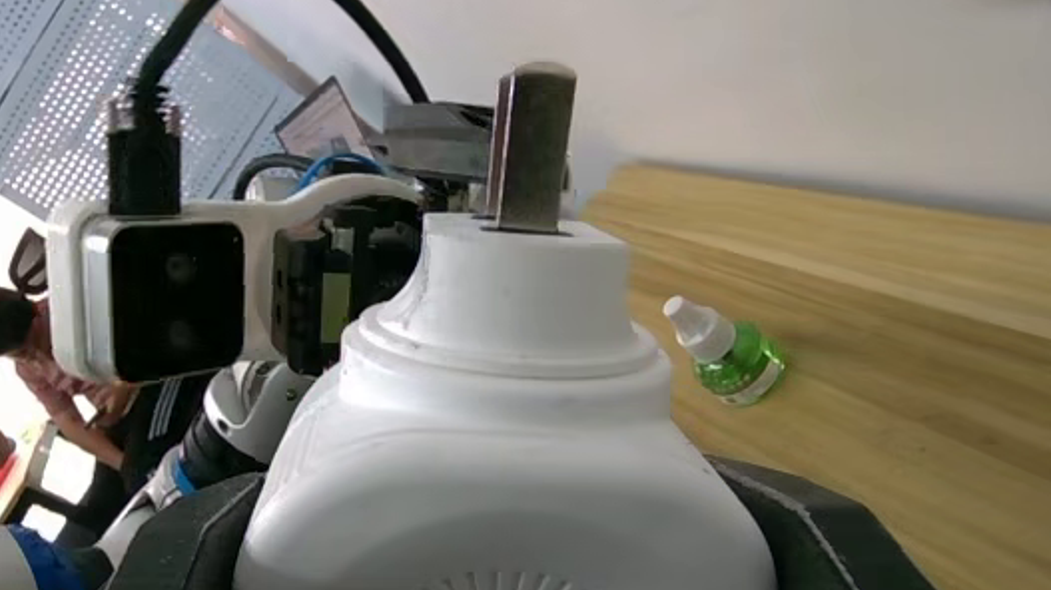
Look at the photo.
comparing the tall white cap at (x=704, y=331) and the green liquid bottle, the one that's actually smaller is the tall white cap.
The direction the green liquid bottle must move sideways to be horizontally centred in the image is left.
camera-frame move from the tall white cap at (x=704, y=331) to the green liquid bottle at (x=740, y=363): 2.2 centimeters to the right, 1.7 centimeters down and 0.5 centimeters forward
